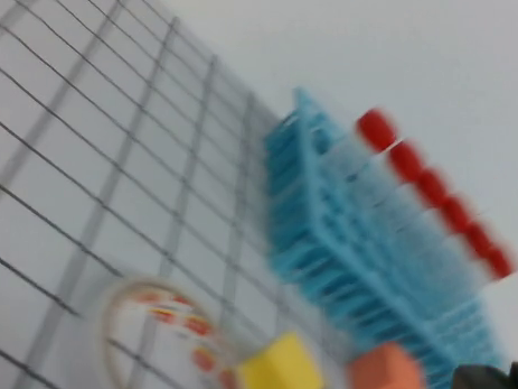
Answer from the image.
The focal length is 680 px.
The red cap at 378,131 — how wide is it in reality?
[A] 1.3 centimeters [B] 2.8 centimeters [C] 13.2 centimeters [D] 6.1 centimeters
[B]
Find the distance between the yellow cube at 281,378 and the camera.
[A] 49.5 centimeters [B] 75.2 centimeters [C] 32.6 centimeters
[C]
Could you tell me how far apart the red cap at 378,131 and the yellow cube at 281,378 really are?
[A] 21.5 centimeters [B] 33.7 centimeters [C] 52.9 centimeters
[A]
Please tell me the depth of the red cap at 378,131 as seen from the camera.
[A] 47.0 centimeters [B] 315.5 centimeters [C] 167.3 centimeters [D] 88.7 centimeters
[A]
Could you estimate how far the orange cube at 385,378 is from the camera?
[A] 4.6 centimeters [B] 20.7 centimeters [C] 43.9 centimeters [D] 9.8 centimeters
[C]
